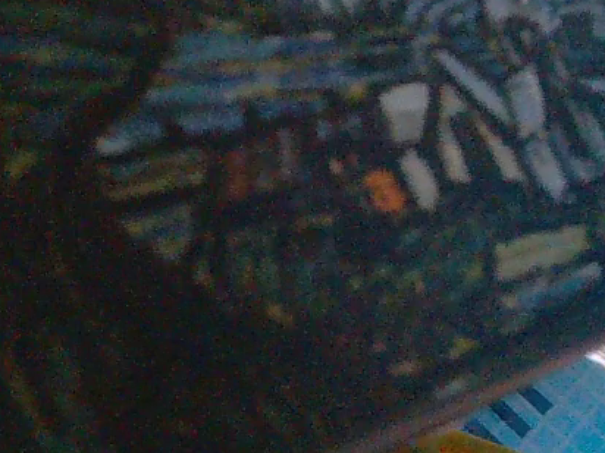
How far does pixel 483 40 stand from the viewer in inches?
2.67

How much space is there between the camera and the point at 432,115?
0.208 ft

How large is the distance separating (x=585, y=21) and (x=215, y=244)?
0.175 feet

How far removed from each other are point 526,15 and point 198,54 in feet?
0.131

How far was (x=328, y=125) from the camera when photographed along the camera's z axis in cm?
6.1

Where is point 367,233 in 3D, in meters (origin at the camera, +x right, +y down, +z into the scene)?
(0.007, 0.001, 0.058)

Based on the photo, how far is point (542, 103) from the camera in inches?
2.60

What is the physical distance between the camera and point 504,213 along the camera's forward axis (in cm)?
6.1

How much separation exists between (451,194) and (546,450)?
0.781m

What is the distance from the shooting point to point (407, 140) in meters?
0.062

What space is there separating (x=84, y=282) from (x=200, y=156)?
0.016 m

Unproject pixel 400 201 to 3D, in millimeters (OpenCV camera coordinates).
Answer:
(10, -3, 60)

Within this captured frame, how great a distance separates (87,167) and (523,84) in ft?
0.161

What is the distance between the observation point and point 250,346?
0.053 meters

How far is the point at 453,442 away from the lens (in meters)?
0.077

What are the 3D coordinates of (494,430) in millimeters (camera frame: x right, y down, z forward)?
(250, 266, 734)

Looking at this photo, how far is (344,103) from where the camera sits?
0.062m

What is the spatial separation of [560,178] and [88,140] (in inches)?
1.96
